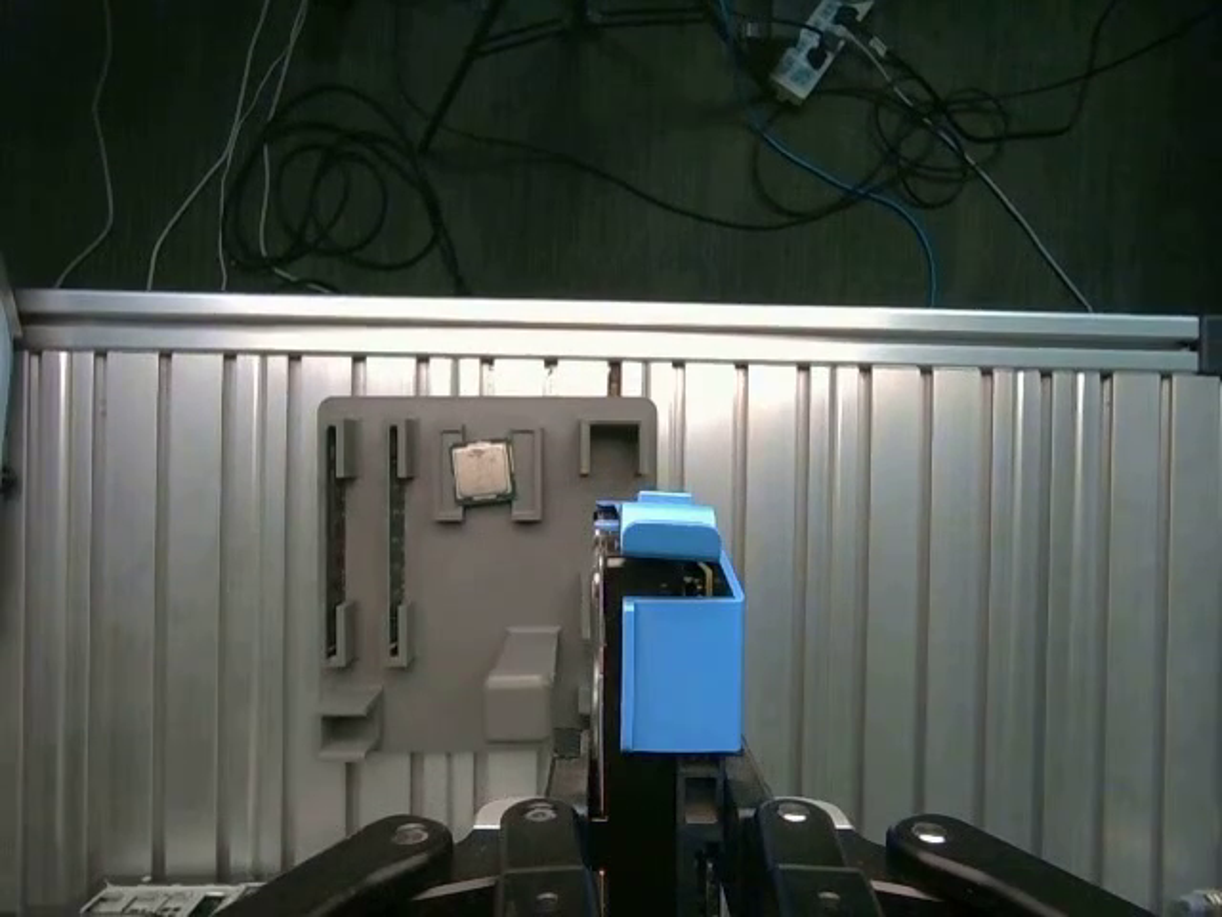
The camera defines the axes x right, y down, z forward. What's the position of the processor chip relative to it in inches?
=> (-3.0, -0.1, 17.8)
